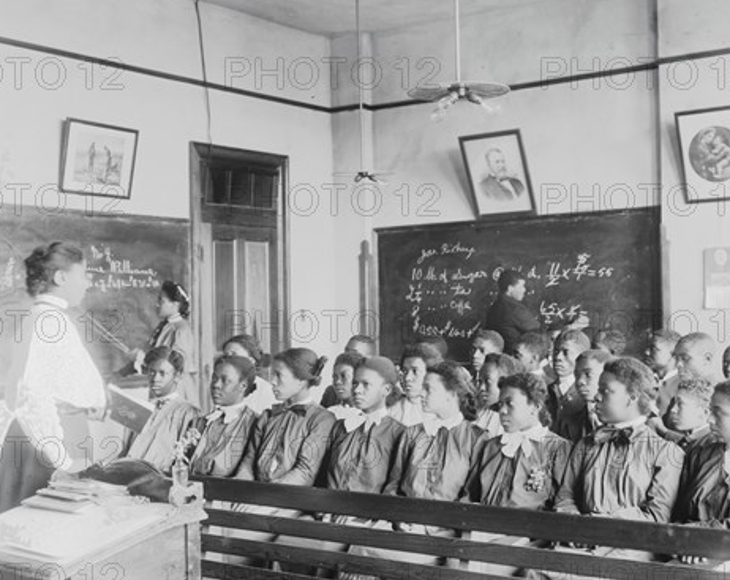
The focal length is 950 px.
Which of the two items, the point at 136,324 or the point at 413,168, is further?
the point at 413,168

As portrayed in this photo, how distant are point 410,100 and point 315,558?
5036mm

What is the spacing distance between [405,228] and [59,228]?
2.79 metres

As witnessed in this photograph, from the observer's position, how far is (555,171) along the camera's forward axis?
672 cm

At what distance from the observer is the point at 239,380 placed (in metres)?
4.19

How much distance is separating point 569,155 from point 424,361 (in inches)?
92.5

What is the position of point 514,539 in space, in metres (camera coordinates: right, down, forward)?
(0.51, 0.85, 3.21)

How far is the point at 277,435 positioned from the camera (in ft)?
13.0

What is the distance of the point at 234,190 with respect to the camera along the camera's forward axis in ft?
23.0

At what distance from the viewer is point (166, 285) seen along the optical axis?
6228mm

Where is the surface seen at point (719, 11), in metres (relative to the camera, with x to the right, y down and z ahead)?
(2.24, -1.75, 5.99)

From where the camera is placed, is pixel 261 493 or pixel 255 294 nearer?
pixel 261 493

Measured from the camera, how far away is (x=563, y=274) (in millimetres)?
6654

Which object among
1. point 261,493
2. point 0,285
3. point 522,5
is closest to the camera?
point 261,493

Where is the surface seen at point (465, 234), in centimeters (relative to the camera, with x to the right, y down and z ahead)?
(76, -42, 715)

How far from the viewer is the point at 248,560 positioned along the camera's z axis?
11.1 feet

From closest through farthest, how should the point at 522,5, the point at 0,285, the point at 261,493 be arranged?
the point at 261,493, the point at 0,285, the point at 522,5

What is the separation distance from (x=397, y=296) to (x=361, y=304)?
32 cm

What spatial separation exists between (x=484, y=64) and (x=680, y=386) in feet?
13.5

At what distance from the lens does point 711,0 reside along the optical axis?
6.02 meters

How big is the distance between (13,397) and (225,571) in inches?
35.0

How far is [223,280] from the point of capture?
689 cm

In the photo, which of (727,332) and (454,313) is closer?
(727,332)
